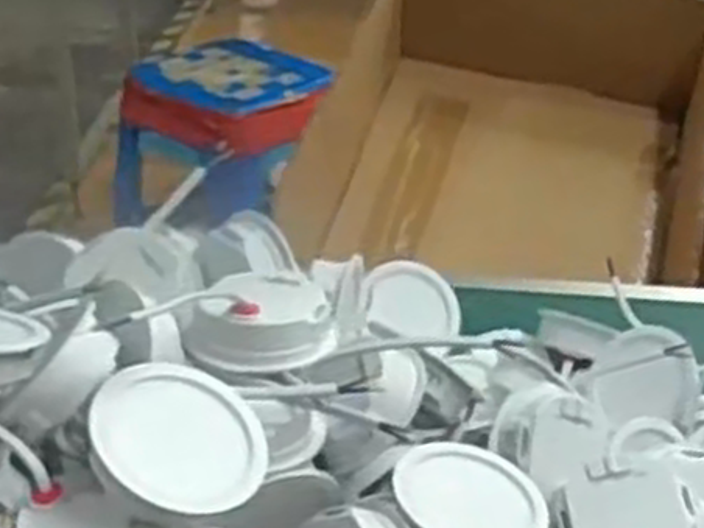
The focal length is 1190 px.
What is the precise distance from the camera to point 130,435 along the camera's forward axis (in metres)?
0.472

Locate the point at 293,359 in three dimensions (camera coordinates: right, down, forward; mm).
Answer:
(-26, 43, 543)

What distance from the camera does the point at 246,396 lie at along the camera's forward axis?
51.1cm

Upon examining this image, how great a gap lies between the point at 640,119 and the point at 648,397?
708 millimetres

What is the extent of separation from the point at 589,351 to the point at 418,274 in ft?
0.421

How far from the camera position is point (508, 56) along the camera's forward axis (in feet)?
4.486

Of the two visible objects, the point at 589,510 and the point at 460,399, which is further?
the point at 460,399

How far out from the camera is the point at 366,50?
4.043 ft

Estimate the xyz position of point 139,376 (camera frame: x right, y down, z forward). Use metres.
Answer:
(-0.087, 0.046, 0.495)

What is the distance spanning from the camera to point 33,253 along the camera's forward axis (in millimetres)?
671

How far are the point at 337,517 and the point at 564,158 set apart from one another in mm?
850

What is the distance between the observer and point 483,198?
4.090 feet

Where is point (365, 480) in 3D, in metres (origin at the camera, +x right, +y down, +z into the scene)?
(0.007, 0.106, 0.582)

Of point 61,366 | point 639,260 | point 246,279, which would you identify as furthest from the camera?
point 639,260

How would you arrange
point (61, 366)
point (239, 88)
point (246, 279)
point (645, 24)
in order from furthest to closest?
point (239, 88)
point (645, 24)
point (246, 279)
point (61, 366)

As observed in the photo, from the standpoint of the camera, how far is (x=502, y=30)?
135.7 centimetres

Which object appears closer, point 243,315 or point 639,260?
point 243,315

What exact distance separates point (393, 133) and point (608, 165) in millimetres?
240

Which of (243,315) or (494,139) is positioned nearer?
(243,315)

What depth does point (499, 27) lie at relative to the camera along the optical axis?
1355 millimetres

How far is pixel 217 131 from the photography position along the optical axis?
189.5cm

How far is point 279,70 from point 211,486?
161.6cm

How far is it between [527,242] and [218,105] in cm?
85.3
